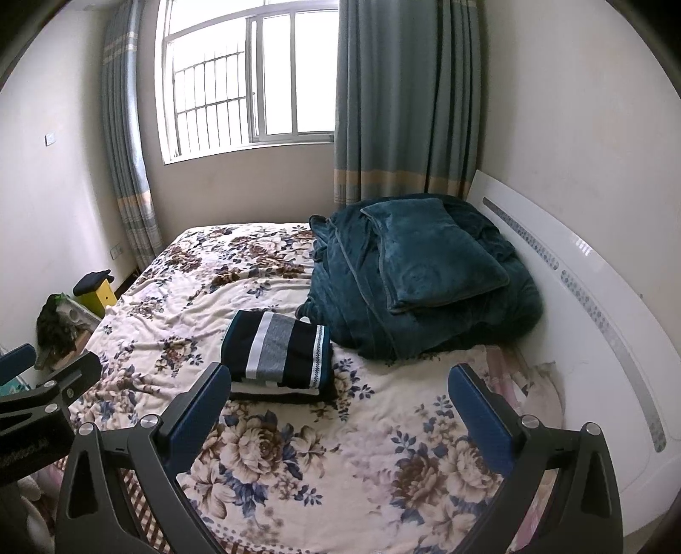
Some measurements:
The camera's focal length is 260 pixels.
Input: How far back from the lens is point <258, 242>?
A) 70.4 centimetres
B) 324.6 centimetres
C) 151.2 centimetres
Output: C
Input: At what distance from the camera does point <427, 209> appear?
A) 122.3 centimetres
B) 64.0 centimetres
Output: A
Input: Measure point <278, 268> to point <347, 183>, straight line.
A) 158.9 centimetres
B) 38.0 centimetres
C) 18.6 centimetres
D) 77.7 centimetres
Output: D
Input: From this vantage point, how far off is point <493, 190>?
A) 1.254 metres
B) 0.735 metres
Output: A
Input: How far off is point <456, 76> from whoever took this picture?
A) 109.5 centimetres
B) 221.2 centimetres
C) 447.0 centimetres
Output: A
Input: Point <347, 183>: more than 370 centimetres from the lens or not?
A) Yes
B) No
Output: B
